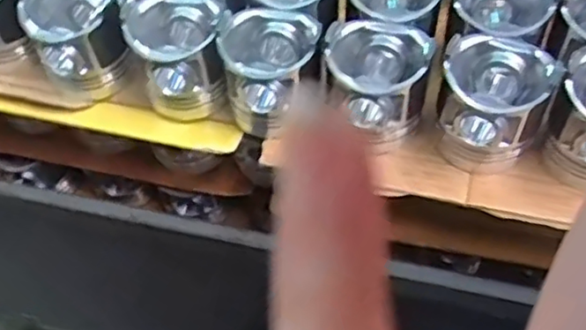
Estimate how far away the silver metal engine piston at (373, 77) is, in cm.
52.3
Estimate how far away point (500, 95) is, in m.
0.469
